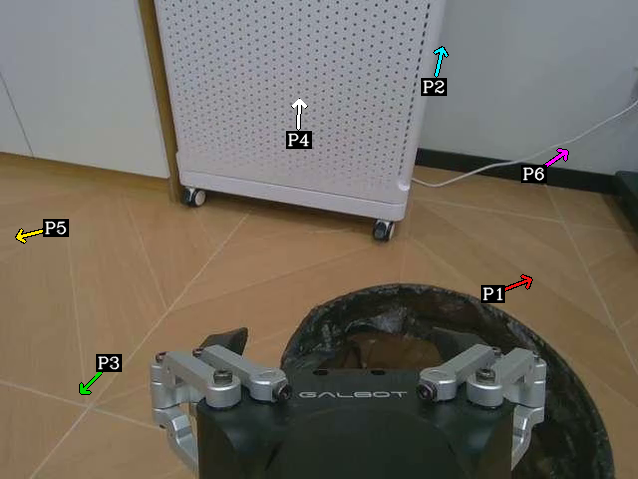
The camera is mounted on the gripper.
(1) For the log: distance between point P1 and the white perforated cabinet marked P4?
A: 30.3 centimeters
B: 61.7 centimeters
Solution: B: 61.7 centimeters
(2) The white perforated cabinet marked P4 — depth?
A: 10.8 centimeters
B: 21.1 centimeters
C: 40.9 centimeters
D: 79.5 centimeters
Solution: D: 79.5 centimeters
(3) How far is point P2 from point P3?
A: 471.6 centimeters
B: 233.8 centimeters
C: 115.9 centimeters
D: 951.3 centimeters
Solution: C: 115.9 centimeters
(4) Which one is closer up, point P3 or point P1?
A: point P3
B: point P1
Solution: A: point P3
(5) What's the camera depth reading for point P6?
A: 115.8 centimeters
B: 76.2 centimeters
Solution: A: 115.8 centimeters
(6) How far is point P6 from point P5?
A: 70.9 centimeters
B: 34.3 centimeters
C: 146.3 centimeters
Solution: C: 146.3 centimeters
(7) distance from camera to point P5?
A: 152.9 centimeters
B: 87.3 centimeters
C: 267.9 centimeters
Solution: B: 87.3 centimeters
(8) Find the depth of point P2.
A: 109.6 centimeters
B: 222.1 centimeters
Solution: A: 109.6 centimeters
